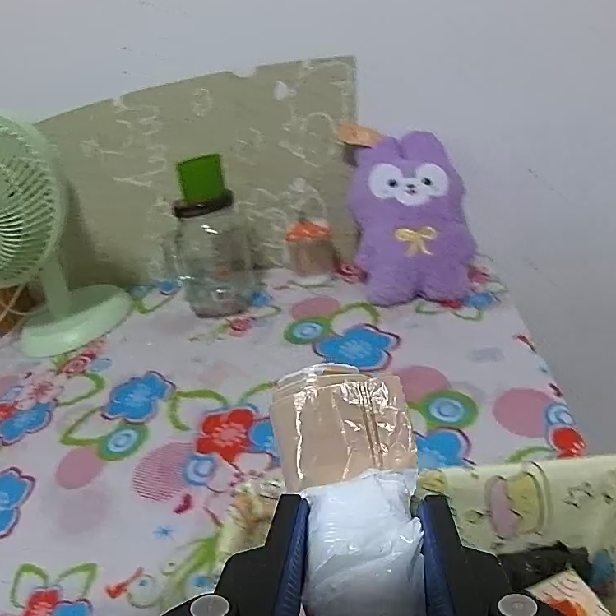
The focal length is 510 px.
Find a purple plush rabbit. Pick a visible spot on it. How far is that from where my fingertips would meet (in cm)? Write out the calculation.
Where the fingertips would meet: pixel (365, 523), depth: about 12.9 cm
Purple plush rabbit: pixel (417, 244), depth: about 53.7 cm
Ahead = object depth - fingertip depth = 53.7 - 12.9 = 40.8 cm
Right of the fingertips: about 6.0 cm
Down from the fingertips: about -18.8 cm
Distance = sqrt(ahead^2 + right^2 + down^2) = sqrt(40.8^2 + 6.0^2 + (-18.8)^2) = 45.3 cm
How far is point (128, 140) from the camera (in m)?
0.581
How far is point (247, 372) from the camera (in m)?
0.481
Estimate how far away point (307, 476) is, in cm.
12.2
